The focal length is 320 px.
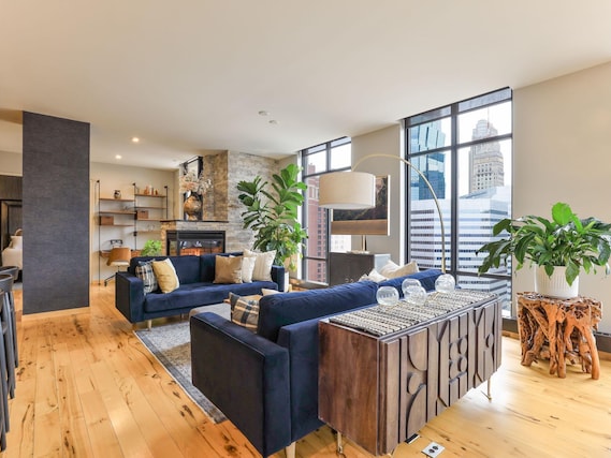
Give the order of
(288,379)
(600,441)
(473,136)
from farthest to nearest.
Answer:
1. (473,136)
2. (600,441)
3. (288,379)

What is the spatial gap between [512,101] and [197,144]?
16.5 feet

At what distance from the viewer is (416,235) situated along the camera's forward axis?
16.5 feet

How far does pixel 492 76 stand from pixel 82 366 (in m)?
4.89

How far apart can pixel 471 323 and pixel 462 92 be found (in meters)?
2.91

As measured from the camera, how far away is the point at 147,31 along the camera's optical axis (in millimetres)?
2637

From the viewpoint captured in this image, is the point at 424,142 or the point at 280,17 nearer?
the point at 280,17

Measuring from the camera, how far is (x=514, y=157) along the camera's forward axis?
12.5ft

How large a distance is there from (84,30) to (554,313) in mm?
4538

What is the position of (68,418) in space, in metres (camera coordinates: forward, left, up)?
(2.07, 1.53, -1.23)

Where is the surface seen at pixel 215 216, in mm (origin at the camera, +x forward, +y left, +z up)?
(6852, 1914, 272)

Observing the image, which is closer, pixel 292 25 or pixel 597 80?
pixel 292 25

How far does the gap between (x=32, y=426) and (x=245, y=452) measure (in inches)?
53.9

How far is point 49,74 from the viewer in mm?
3303

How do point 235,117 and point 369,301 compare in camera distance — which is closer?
point 369,301

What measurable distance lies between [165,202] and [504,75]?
7.69 meters

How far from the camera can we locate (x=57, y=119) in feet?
14.8

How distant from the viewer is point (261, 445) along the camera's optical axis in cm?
155

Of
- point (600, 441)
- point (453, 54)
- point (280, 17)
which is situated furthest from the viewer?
point (453, 54)

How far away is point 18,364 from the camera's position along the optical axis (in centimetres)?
279

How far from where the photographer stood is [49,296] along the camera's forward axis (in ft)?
14.5

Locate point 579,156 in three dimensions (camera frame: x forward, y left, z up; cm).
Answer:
(335, -278, 74)

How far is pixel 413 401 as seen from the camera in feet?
5.36
